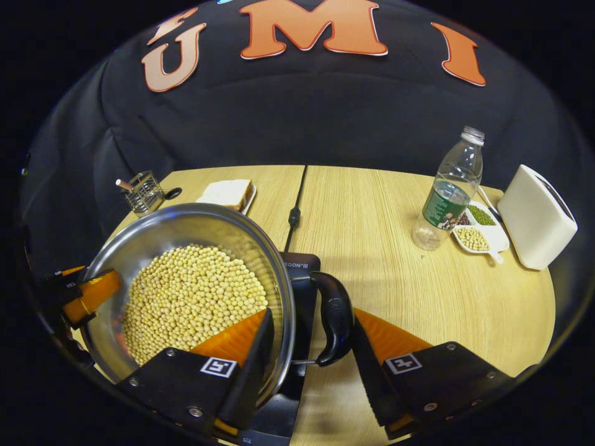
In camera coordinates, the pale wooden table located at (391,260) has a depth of 274 millimeters.
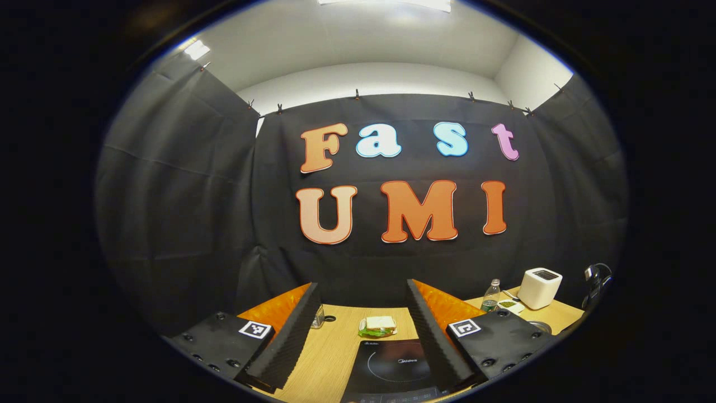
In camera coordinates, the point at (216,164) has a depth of 617 millimeters.
